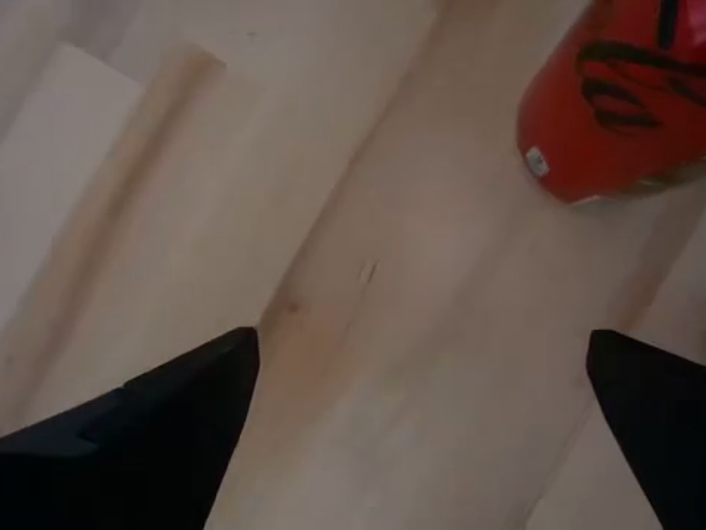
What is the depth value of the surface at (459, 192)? 19.8 centimetres
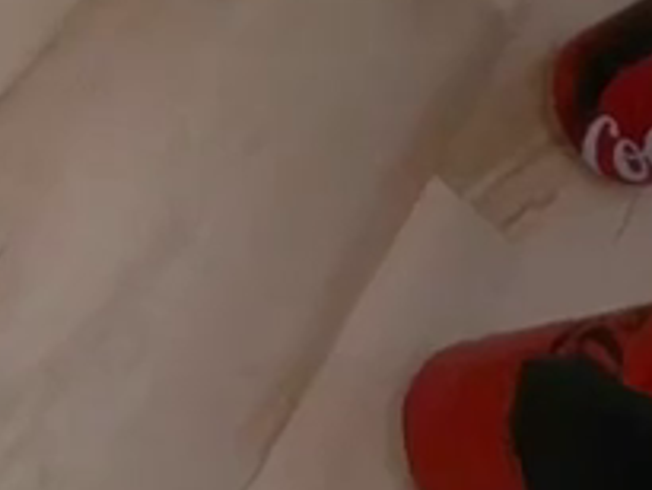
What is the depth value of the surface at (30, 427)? 30.1 centimetres
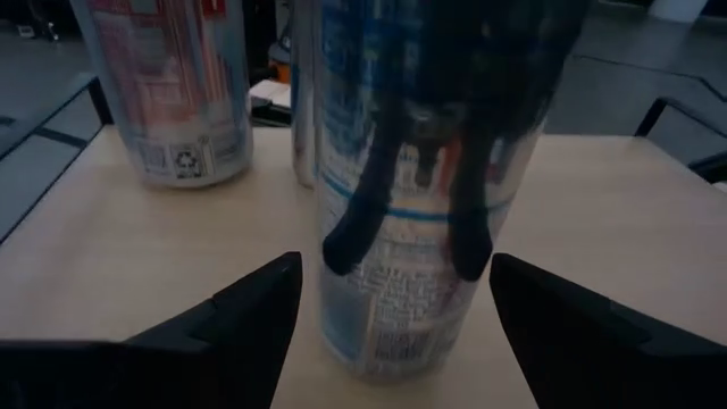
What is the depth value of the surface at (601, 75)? 340.0 centimetres
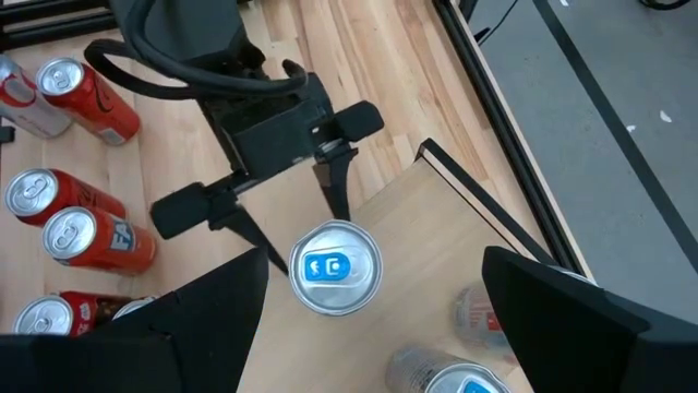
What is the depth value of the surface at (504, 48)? 167.3 centimetres
